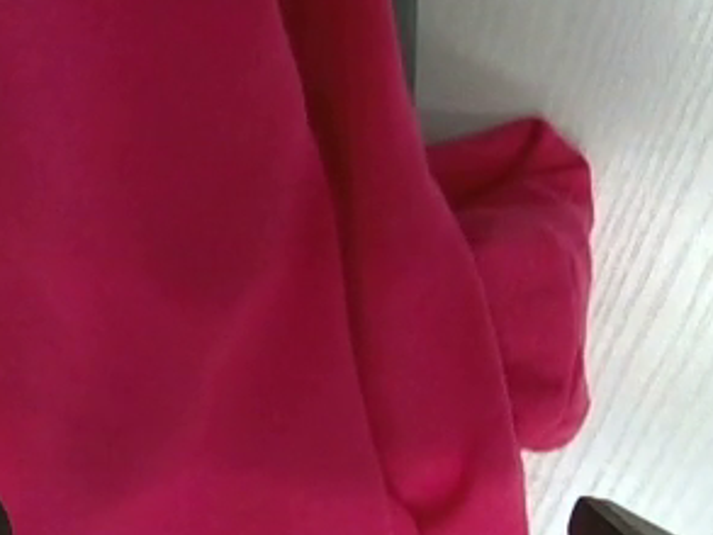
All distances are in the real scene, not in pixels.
From the spot at pixel column 604, row 232 to the spot at pixel column 446, row 409 it is 2 in.
Relative to the camera, the spot at pixel column 215, row 460 sits at a depth of 6 in.
The spot at pixel column 604, row 232 has a depth from the camera of 7 in.
Along the optical axis, the spot at pixel column 677, row 190 is offset behind the spot at pixel column 441, row 278 by 1 in.
Along the camera's viewing axis, the spot at pixel column 40, row 533 is 7 in out.
The spot at pixel column 446, row 409 has a depth from the camera of 6 in.
From the look of it, the spot at pixel column 271, row 521 is 7 in from the camera.
